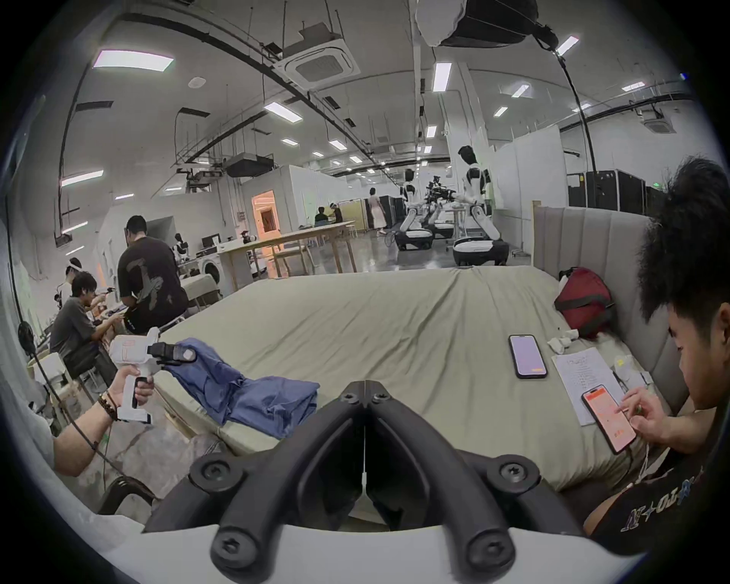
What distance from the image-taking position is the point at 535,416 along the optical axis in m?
0.27

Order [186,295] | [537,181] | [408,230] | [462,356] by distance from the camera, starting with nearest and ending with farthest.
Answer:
1. [462,356]
2. [186,295]
3. [537,181]
4. [408,230]

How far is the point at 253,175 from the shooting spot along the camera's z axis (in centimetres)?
632.5

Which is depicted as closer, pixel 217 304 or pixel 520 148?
pixel 217 304

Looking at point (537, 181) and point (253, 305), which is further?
point (537, 181)

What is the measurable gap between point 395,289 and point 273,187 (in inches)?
299.82

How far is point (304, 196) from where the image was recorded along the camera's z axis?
7.10m

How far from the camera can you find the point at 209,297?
2012 mm

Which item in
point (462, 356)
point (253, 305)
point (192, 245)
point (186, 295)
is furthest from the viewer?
point (192, 245)

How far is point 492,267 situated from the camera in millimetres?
1078

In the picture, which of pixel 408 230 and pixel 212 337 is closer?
pixel 212 337

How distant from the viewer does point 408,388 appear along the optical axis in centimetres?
43.0

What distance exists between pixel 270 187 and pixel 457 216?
249.40 inches

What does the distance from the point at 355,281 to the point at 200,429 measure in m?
1.01

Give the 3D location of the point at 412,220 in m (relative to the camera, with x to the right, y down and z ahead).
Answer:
(0.882, -1.345, 3.825)

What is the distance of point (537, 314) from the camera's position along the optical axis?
0.56 meters

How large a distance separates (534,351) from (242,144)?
9.33 meters

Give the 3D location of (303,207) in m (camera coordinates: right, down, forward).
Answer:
(-2.199, -3.006, 7.097)

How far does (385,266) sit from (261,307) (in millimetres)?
2445

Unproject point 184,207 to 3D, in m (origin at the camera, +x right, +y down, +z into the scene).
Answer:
(-6.120, -2.888, 5.269)

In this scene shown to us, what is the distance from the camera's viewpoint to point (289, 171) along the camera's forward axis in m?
6.32

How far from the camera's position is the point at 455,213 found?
402.2cm

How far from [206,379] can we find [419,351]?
524 millimetres
